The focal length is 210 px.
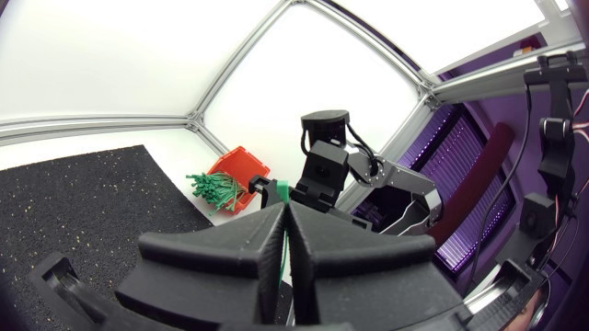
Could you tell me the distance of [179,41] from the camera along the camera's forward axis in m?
0.519

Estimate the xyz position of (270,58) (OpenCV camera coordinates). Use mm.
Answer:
(-65, -377, 801)

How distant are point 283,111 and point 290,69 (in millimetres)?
175

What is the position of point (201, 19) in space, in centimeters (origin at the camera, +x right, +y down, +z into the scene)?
(-26.4, -40.5, 52.0)

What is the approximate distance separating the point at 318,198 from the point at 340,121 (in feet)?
0.370

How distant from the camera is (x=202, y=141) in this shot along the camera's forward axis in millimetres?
854

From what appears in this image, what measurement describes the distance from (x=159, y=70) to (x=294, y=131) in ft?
1.793

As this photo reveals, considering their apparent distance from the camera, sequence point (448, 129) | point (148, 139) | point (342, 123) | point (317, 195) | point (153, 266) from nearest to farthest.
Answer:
point (153, 266) < point (317, 195) < point (342, 123) < point (148, 139) < point (448, 129)

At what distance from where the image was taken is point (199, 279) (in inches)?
1.32

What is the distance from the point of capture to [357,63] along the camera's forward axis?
29.09 inches

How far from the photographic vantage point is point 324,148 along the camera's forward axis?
0.768ft

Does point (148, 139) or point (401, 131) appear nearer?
point (148, 139)

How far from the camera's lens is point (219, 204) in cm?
47.8

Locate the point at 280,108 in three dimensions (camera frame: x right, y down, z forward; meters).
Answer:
(-0.022, -0.166, 0.818)

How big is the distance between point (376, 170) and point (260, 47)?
73.2cm

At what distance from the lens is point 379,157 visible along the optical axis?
11.45 inches

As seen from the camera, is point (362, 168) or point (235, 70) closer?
point (362, 168)

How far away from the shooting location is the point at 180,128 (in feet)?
2.605

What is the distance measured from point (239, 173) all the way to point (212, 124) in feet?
0.978

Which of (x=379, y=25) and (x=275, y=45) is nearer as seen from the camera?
(x=379, y=25)

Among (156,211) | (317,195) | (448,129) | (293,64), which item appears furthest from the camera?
(448,129)

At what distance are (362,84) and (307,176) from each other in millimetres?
634

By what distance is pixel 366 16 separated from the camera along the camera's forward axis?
60.2cm
